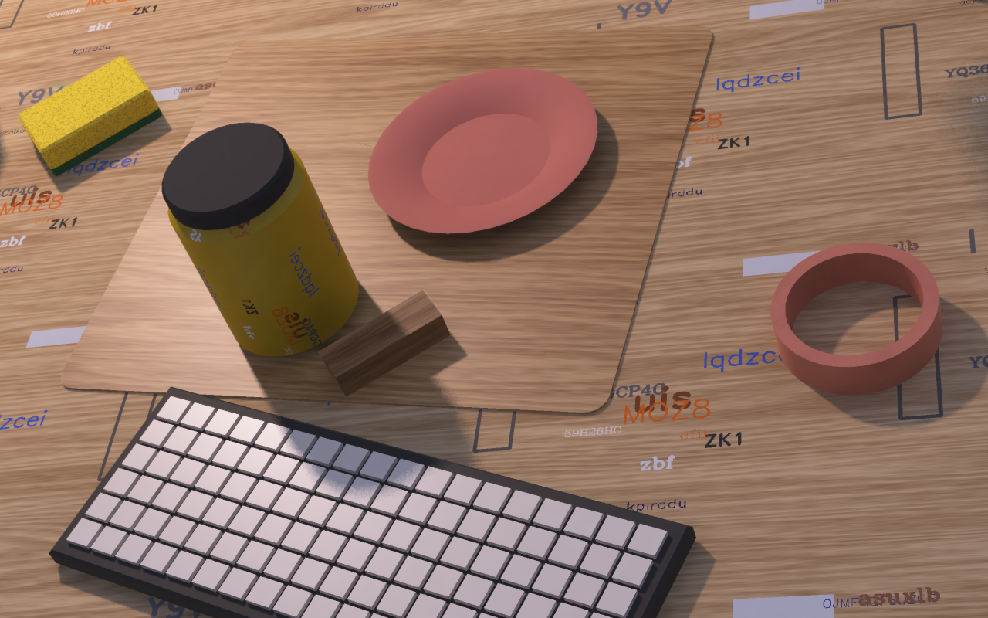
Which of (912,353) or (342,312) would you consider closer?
(912,353)

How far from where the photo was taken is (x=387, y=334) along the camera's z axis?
1.07 m

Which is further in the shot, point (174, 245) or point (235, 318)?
point (174, 245)

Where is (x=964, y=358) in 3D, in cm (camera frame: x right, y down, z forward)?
(25.7, 2.7, 97.1)

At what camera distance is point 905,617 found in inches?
34.43

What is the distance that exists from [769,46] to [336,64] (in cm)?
32.0

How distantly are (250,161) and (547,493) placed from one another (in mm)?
264

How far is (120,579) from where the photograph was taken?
39.91 inches

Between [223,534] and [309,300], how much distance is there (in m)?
0.16

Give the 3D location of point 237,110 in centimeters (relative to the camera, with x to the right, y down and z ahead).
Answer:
(-18.7, -14.5, 129.8)

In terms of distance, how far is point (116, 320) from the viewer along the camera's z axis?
1.18m

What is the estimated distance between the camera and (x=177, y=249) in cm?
120.9

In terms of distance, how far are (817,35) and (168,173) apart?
440 millimetres

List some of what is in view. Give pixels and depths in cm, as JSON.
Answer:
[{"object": "block", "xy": [384, 343], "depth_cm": 106.9}, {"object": "plate", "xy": [482, 151], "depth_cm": 118.7}]

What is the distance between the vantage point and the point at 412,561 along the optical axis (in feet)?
3.14

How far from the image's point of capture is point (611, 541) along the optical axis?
93.1cm

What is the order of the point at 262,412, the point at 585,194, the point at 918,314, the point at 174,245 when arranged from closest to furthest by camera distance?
the point at 918,314
the point at 262,412
the point at 585,194
the point at 174,245

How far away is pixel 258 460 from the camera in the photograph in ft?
3.40
